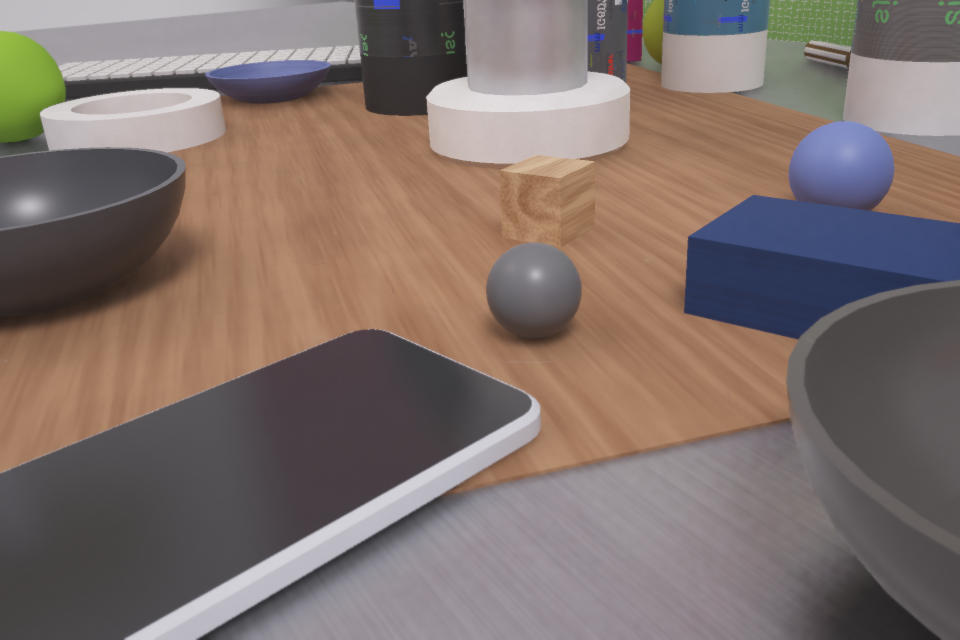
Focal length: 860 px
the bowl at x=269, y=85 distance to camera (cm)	65.7
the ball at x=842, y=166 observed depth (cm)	33.3
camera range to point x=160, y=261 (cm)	35.3
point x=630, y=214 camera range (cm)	37.9
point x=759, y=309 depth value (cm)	26.4
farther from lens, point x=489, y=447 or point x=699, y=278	point x=699, y=278
